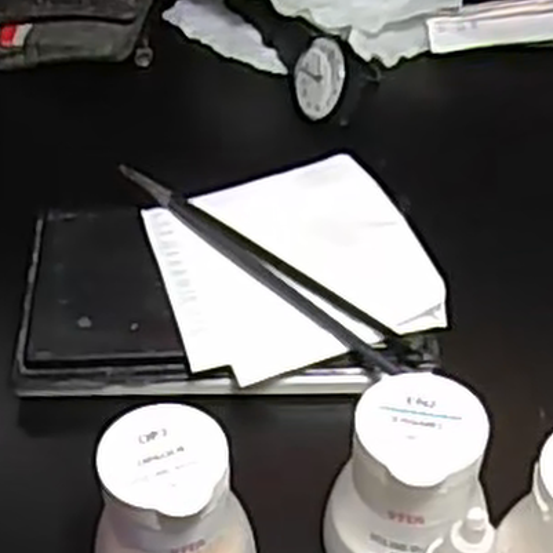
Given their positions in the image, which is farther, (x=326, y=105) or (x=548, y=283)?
(x=326, y=105)

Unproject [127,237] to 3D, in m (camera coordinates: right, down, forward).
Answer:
(-0.059, -0.015, 0.418)

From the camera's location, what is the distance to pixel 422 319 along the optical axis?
383 millimetres

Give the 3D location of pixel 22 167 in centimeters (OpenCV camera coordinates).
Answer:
(-13.3, -5.7, 55.5)

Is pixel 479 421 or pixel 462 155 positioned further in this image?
pixel 462 155

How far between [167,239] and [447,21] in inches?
8.19

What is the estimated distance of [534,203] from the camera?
47.9cm

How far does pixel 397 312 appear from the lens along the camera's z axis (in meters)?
0.383

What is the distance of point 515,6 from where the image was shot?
21.25 inches

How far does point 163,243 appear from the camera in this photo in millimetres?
415

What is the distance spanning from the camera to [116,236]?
0.418 m

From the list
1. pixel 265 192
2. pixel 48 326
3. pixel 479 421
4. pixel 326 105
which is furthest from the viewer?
pixel 326 105

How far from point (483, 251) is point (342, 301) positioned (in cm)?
9.0

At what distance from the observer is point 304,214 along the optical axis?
0.426m

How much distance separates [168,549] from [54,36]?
30.7 cm

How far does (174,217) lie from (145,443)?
0.486 feet

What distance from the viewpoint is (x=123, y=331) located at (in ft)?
1.259

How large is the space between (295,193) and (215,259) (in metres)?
0.049

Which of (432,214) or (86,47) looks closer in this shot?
(432,214)

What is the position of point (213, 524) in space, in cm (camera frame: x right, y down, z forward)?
(-1.8, 7.1, 30.1)

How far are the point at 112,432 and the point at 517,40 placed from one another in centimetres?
33.8

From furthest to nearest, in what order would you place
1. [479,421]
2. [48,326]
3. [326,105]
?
[326,105], [48,326], [479,421]

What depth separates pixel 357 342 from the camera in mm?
375
